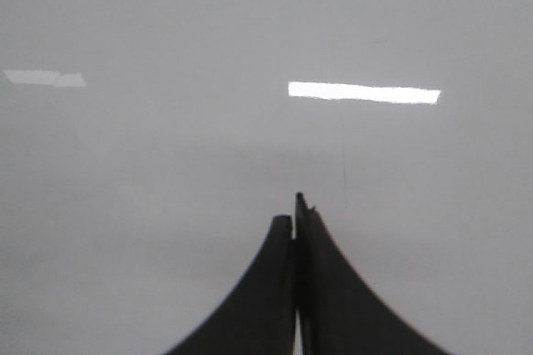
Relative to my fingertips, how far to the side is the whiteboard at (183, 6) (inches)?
left by 3.1

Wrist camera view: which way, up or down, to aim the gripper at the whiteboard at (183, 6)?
up

